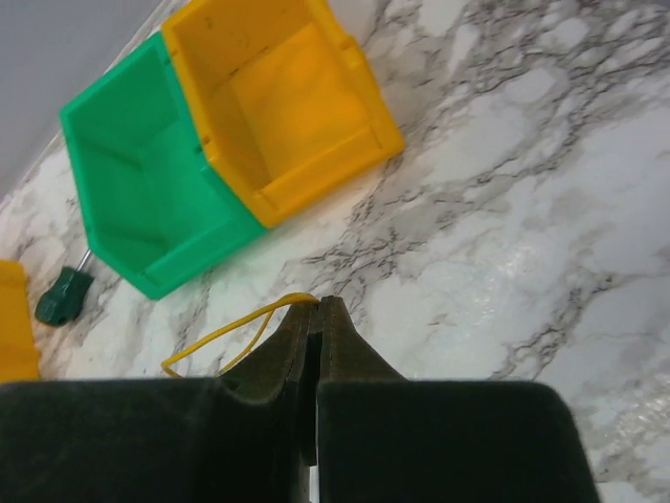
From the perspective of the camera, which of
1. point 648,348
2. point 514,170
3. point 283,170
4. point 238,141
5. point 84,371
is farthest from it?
point 84,371

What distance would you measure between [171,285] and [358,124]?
0.660ft

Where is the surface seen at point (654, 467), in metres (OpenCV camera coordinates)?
(0.175, 0.118, 0.225)

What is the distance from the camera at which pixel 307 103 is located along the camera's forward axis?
35.2 cm

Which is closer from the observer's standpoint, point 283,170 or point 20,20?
point 283,170

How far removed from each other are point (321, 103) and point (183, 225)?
167mm

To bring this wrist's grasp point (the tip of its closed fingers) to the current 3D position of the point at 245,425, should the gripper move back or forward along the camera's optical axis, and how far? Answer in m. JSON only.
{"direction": "back", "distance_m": 0.105}

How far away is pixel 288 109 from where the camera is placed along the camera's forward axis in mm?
358

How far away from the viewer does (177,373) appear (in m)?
0.356

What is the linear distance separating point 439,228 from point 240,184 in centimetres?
14.5

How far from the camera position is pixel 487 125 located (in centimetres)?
29.5

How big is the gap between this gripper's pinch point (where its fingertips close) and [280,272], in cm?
19.2

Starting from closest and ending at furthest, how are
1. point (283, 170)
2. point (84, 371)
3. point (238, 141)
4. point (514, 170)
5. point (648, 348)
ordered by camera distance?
point (648, 348), point (514, 170), point (238, 141), point (283, 170), point (84, 371)

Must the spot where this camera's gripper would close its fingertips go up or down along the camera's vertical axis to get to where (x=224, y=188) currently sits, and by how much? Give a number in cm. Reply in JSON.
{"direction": "up", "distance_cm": 6.7}

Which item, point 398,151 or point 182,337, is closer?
point 398,151

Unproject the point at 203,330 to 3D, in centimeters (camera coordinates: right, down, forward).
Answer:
(-11.6, 6.6, 35.4)

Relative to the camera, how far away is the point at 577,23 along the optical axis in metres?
0.285

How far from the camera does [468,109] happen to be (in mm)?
302

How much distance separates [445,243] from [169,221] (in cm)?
25.5

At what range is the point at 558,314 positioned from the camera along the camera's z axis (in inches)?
10.09

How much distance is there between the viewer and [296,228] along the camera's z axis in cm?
33.8

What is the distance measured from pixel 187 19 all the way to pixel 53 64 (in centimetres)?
23.2

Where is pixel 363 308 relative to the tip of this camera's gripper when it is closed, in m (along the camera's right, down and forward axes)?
(0.025, 0.021, 0.155)

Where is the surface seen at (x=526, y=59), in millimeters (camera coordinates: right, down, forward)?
(136, -140, 293)

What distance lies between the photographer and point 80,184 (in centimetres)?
32.7

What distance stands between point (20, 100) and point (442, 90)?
0.453 meters

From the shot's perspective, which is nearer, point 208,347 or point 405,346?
point 405,346
